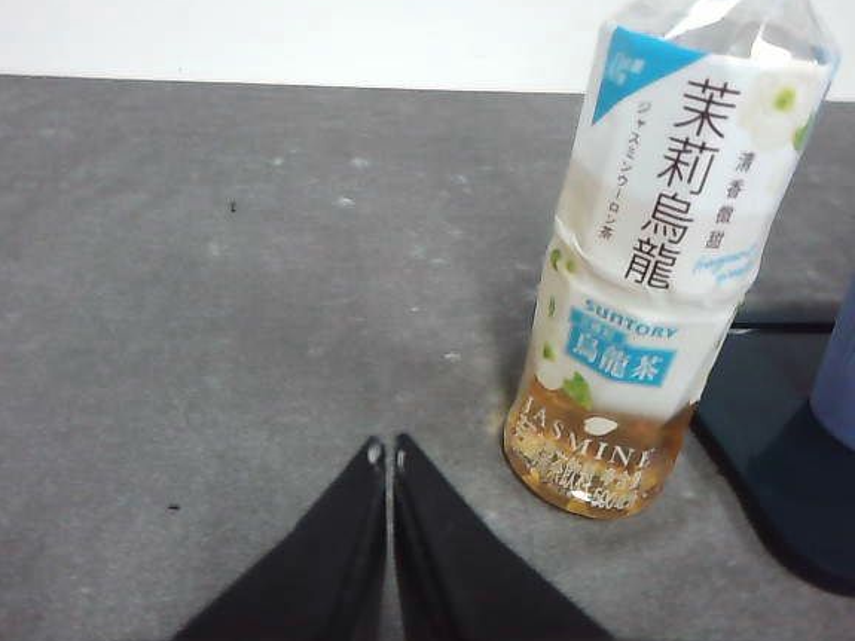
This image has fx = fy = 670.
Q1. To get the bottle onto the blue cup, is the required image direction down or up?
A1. down

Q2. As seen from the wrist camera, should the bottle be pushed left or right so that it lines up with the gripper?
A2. left

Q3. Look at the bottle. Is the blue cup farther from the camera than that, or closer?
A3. farther

